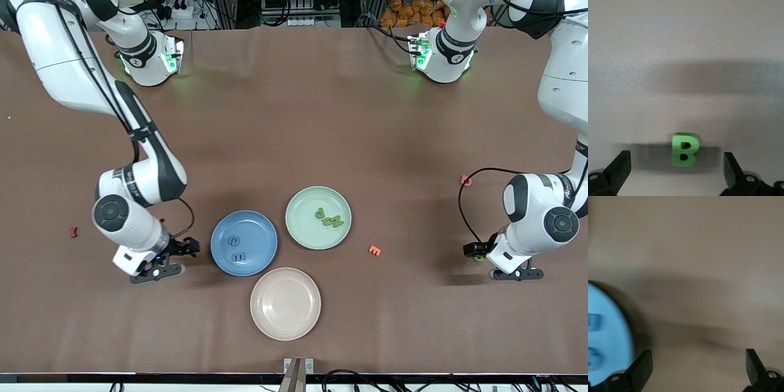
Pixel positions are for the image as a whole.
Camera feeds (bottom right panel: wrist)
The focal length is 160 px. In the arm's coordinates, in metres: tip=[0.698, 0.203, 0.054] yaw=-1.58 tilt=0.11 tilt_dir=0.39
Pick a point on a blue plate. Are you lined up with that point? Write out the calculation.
Blue plate: at (605, 313)
Going straight down, the gripper lands at: (703, 336)
Gap right in the image ≈ -0.130 m
Gap up in the image ≈ 0.034 m
Image right, in the arm's axes = (cos(yaw), sin(yaw)) = (cos(-1.58), sin(-1.58)) = (-0.009, -1.000)
Image up, in the arm's axes = (-sin(yaw), cos(yaw)) = (1.000, -0.009)
Move = gap right × image right + gap up × image up = -0.130 × (-0.009, -1.000) + 0.034 × (1.000, -0.009) = (0.035, 0.130) m
Goal = tip + move = (0.698, 0.203) + (0.035, 0.130) = (0.733, 0.333) m
Length of the move = √(0.035² + 0.130²) = 0.135 m
Lined up (within 0.02 m)? 0.135 ≥ 0.02, so no
